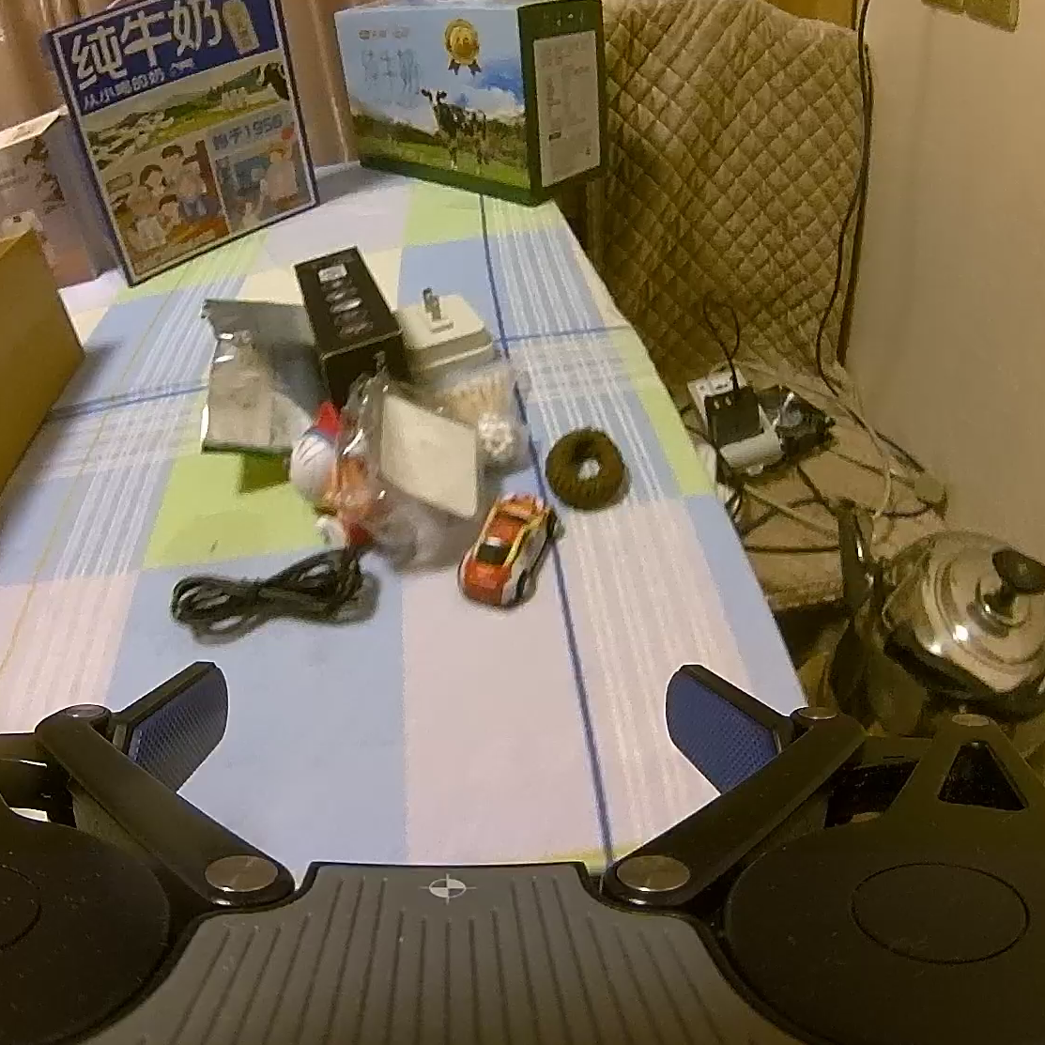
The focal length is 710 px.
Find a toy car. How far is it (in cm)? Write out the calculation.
Location: (497, 572)
Opposite edges: (478, 536), (537, 563)
Size in pixels = √((537 - 478)² + (563 - 536)²) = 65 px
True size ≈ 3.0 cm
Depth = focal length × true size / size in pixels = 710 × 3.0 / 65 = 32.8 cm
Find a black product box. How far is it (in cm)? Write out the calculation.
Location: (356, 334)
Opposite edges: (313, 336), (393, 314)
Size in pixels = √((393 - 313)² + (336 - 314)²) = 83 px
True size ≈ 4.4 cm
Depth = focal length × true size / size in pixels = 710 × 4.4 / 83 = 37.6 cm
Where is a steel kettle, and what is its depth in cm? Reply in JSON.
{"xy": [961, 622], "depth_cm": 44.0}
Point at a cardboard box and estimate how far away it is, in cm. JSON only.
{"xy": [471, 88], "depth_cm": 58.9}
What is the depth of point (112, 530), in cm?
39.2
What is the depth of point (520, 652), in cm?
30.3
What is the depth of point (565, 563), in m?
0.335
